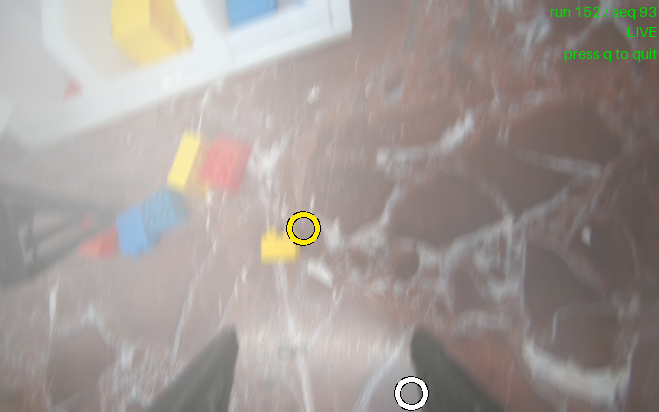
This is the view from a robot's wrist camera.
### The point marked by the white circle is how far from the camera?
18.3 centimetres.

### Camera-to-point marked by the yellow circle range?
21.4 centimetres.

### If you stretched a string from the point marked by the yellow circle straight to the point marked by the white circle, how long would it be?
15.2 centimetres.

